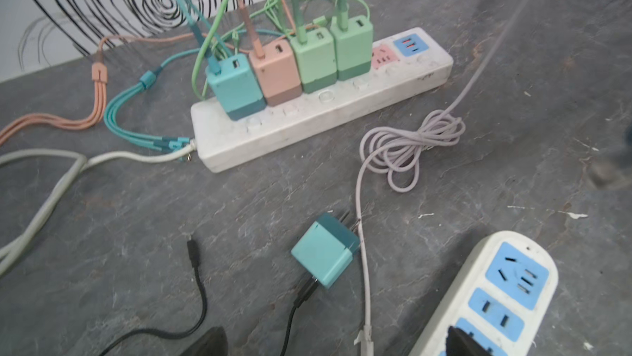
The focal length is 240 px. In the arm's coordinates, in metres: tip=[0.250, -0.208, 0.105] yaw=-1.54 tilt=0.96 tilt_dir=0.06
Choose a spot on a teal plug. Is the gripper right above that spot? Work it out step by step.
Teal plug: at (325, 249)
Going straight down, the gripper lands at: (339, 339)
Error right in the image ~ -0.009 m
Error up in the image ~ 0.058 m
Image right, in the arm's axes = (cos(yaw), sin(yaw)) = (cos(-1.54), sin(-1.54)) = (0.031, -1.000)
Image up, in the arm's axes = (-sin(yaw), cos(yaw)) = (1.000, 0.031)
Move = error right * image right + error up * image up = -0.009 * (0.031, -1.000) + 0.058 * (1.000, 0.031) = (0.058, 0.011) m
New position = tip + move = (0.250, -0.208) + (0.058, 0.011) = (0.308, -0.197) m
Length of the move = sqrt(0.058**2 + 0.011**2) = 0.059 m
Lined up (within 0.02 m)? 0.059 >= 0.02, so no
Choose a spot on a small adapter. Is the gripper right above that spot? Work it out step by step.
Small adapter: at (313, 48)
Going straight down, the gripper lands at: (339, 339)
Error right in the image ~ -0.019 m
Error up in the image ~ 0.230 m
Image right, in the arm's axes = (cos(yaw), sin(yaw)) = (cos(-1.54), sin(-1.54)) = (0.031, -1.000)
Image up, in the arm's axes = (-sin(yaw), cos(yaw)) = (1.000, 0.031)
Move = error right * image right + error up * image up = -0.019 * (0.031, -1.000) + 0.230 * (1.000, 0.031) = (0.229, 0.026) m
New position = tip + move = (0.250, -0.208) + (0.229, 0.026) = (0.479, -0.182) m
Length of the move = sqrt(0.229**2 + 0.026**2) = 0.230 m
Lined up (within 0.02 m)? 0.230 >= 0.02, so no
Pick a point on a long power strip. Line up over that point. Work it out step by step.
Long power strip: at (496, 299)
Going straight down, the gripper lands at: (339, 339)
Error right in the image ~ 0.110 m
Error up in the image ~ 0.022 m
Image right, in the arm's axes = (cos(yaw), sin(yaw)) = (cos(-1.54), sin(-1.54)) = (0.031, -1.000)
Image up, in the arm's axes = (-sin(yaw), cos(yaw)) = (1.000, 0.031)
Move = error right * image right + error up * image up = 0.110 * (0.031, -1.000) + 0.022 * (1.000, 0.031) = (0.025, -0.109) m
New position = tip + move = (0.250, -0.208) + (0.025, -0.109) = (0.275, -0.317) m
Length of the move = sqrt(0.025**2 + (-0.109)**2) = 0.112 m
Already lined up (within 0.02 m)? 0.112 >= 0.02, so no
